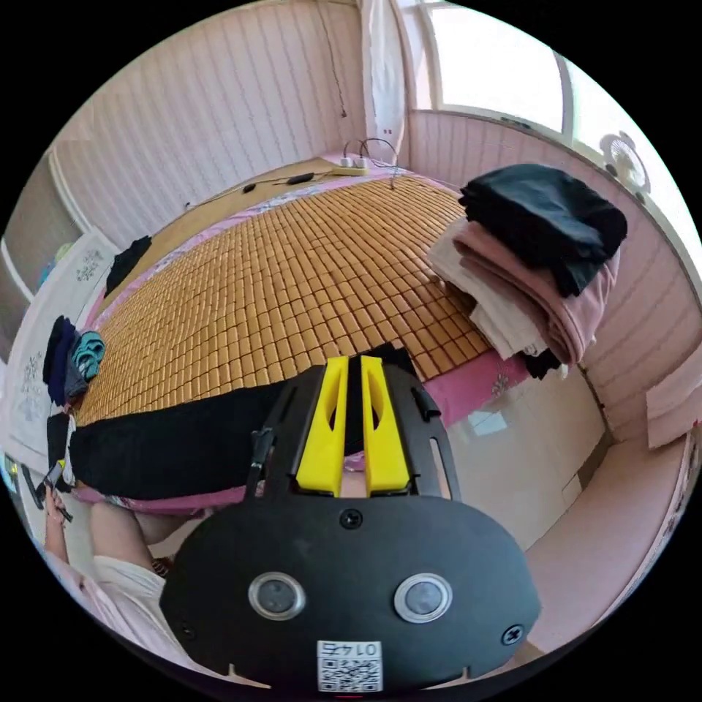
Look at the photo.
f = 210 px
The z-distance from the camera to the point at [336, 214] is 56.3 centimeters.
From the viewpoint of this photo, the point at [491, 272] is 24.9 centimeters away.
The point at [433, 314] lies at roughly 34.4 centimeters from the camera.
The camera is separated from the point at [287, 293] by 41.2 centimeters.
